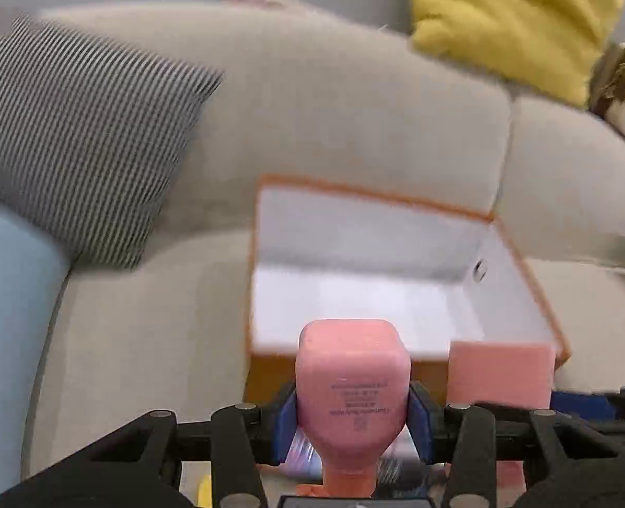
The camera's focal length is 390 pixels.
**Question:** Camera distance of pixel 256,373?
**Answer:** ~27.3cm

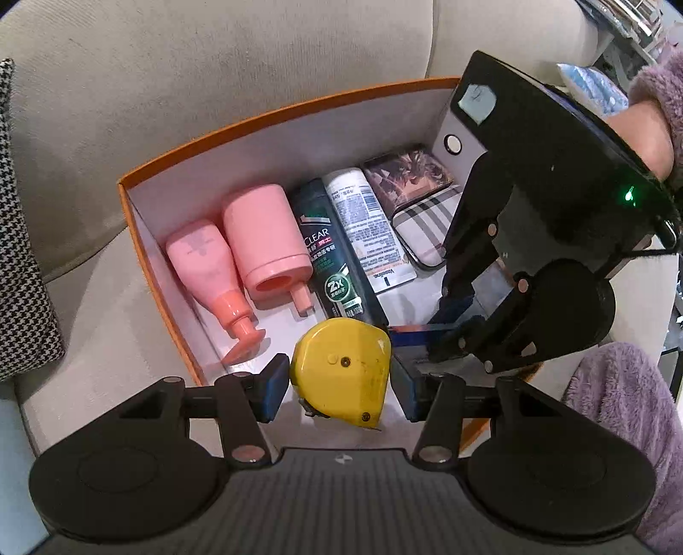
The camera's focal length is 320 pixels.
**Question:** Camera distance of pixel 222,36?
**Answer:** ~19.5cm

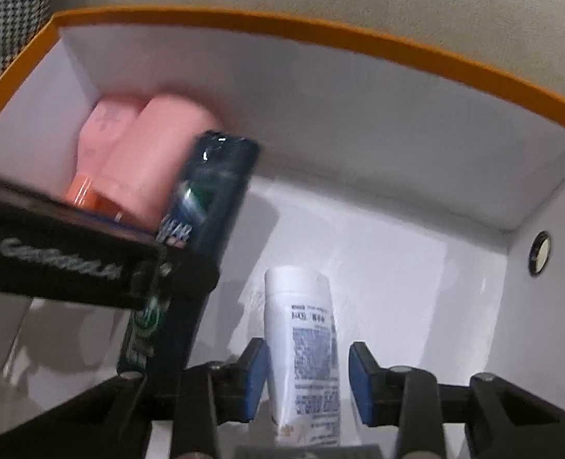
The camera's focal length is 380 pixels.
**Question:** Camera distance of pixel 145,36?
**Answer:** ~17.4cm

